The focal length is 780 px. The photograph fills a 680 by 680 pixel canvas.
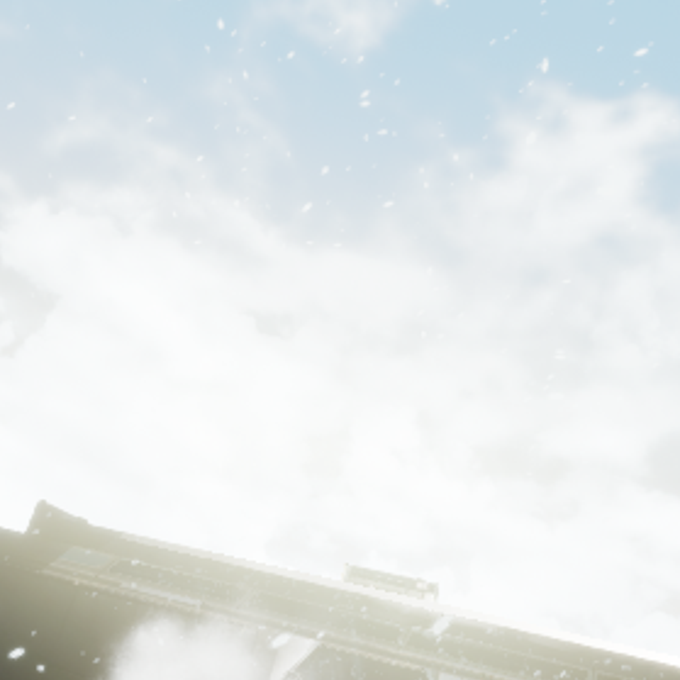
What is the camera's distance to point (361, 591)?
18003mm

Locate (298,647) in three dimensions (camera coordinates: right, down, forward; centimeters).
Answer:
(-80, 602, 1412)

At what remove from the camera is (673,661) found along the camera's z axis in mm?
15642

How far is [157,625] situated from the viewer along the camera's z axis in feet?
51.1

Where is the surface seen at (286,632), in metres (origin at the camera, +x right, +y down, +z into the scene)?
(-1.11, 6.16, 15.18)

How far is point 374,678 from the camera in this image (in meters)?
20.9

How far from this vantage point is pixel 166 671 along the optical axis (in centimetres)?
1500

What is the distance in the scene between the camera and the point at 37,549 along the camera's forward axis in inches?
715

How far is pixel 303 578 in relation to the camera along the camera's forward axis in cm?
1851

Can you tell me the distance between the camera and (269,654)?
1439 centimetres

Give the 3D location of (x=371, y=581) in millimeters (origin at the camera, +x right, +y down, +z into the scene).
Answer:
(848, 6901, 20698)

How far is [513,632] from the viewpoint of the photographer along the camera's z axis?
16475 mm
